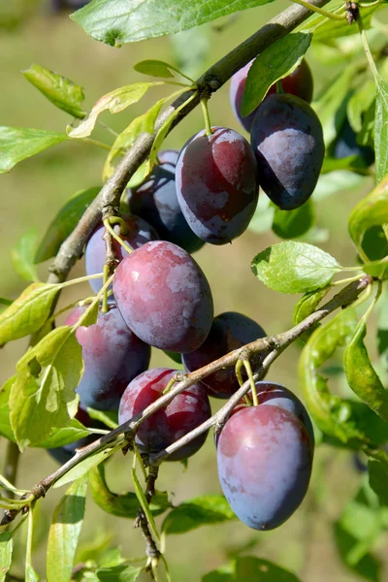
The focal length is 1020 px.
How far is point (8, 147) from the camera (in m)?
0.45
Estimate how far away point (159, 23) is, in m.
0.39
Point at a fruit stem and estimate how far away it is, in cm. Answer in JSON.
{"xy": [206, 116], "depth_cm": 40.7}
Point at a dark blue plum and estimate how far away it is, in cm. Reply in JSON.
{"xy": [264, 465], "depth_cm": 37.6}
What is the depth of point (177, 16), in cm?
39.5
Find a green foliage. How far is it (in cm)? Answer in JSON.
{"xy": [294, 267], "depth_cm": 40.1}
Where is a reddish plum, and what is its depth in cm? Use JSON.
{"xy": [164, 297], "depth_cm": 39.6}
